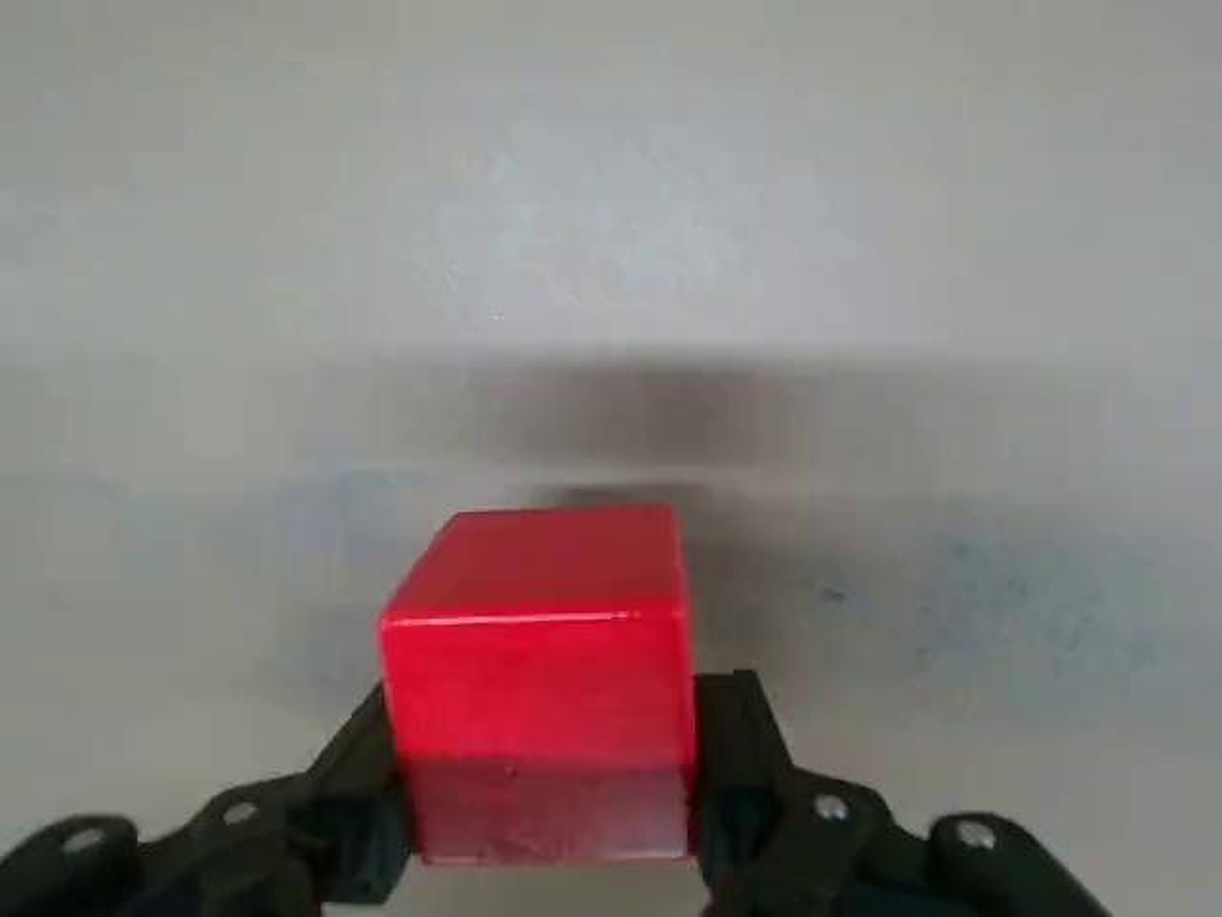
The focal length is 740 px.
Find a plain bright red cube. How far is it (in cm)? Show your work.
Location: (537, 658)
Edges: (386, 691), (691, 680)
Size in the image = sqrt((691 - 386)^2 + (691 - 680)^2) = 305 px
Actual size ≈ 4.6 cm
Distance from the camera = focal length * actual size / size in the image = 740 * 4.6 / 305 = 11.2 cm
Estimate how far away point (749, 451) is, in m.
0.219
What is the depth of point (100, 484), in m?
0.231
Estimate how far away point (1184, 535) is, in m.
0.217
